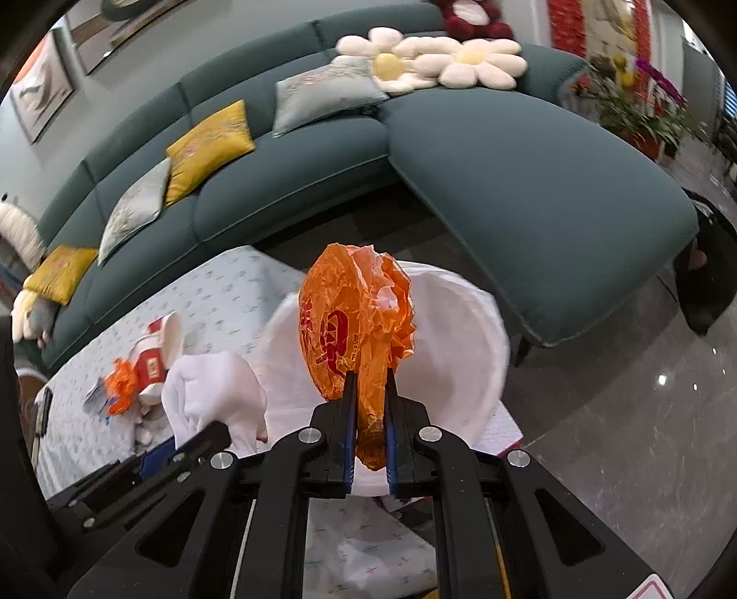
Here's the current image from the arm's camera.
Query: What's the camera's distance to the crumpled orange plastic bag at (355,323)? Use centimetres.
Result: 13.0 cm.
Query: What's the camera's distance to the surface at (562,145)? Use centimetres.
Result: 50.9 cm.
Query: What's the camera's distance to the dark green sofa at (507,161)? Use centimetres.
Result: 51.2 cm.
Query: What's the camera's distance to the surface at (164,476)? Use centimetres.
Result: 7.4 cm.
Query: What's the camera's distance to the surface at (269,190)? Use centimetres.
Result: 79.1 cm.
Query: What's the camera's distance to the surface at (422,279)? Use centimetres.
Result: 31.6 cm.
